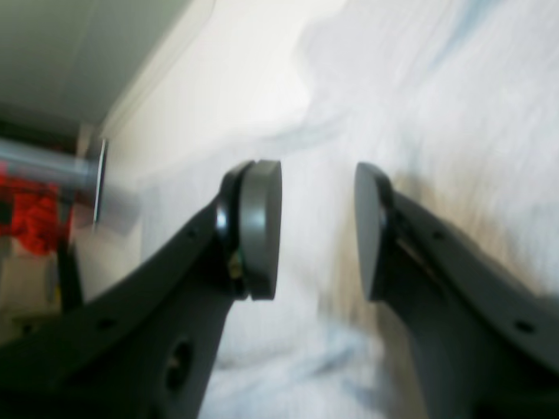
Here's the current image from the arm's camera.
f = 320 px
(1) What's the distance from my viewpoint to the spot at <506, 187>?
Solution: 15.4cm
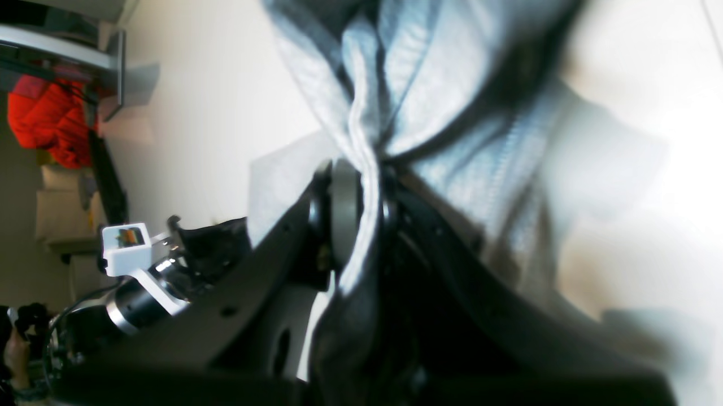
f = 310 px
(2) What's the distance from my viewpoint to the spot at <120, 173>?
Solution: 88.7cm
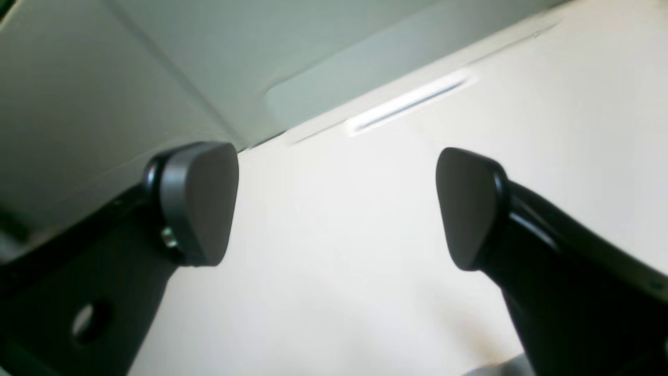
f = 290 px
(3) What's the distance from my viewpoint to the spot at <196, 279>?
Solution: 45.9cm
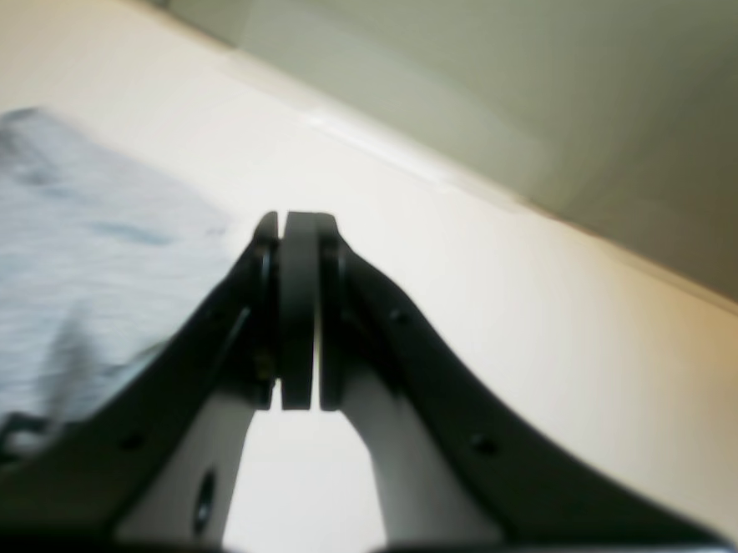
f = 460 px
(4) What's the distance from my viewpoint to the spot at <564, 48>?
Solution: 55.2cm
